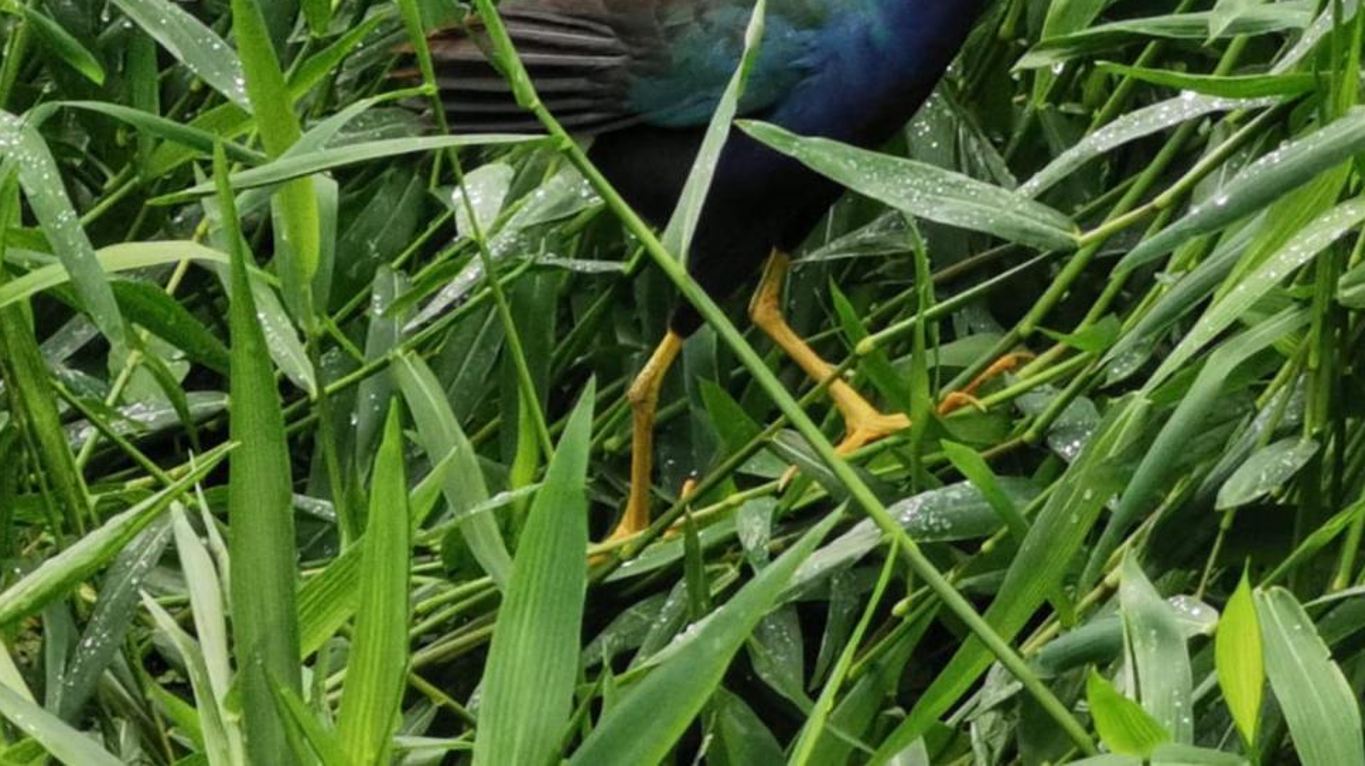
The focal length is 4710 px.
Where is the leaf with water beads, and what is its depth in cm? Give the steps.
Location: (925, 190)
Edge pixels: (743, 129), (1075, 240)
Size in the image = sqrt((1075 - 743)^2 + (240 - 129)^2) = 350 px
True size ≈ 10.0 cm
Depth = focal length * true size / size in the image = 4710 * 10.0 / 350 = 134.6 cm
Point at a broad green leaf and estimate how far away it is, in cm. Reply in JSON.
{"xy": [260, 88], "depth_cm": 131.9}
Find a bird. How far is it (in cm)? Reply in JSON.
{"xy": [799, 71], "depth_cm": 175.9}
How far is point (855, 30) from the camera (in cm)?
173.3
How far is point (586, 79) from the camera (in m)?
1.741
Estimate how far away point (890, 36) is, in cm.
170.7
